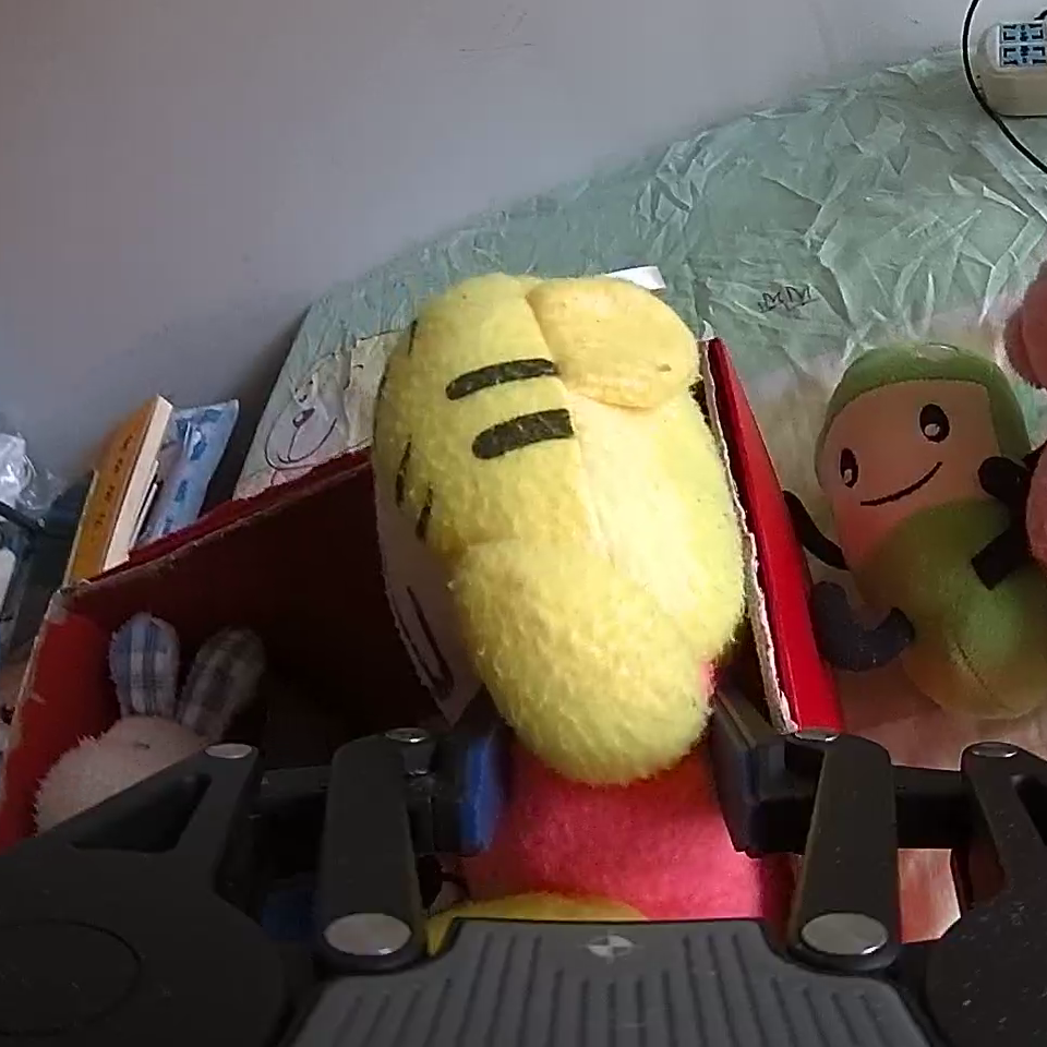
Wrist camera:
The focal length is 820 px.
To grab the power strip from the side while staying clear of the yellow tiger plush at (545, 453), approach from its right or left side, camera's view?

Right

If sunlight bounced off a mirror at the green plush at (922, 418) and landed on the yellow tiger plush at (545, 453), which way in the frame would the reflected light travel, right or left?

Left

Suppose someone stood far beyond both objects, looking straight back toward the camera. Which would be nearer to them, the green plush at (922, 418) or the power strip?

The power strip

Which way should the power strip slide to reach the nearer side edge of the photo, right or left?

Right

Suppose a lens blur is added that grows stronger with distance from the camera. Which of the green plush at (922, 418) or the power strip would be more blurred?

The power strip

When a scanner sweeps this picture from top to bottom, does it reach the green plush at (922, 418) later than the power strip?

Yes

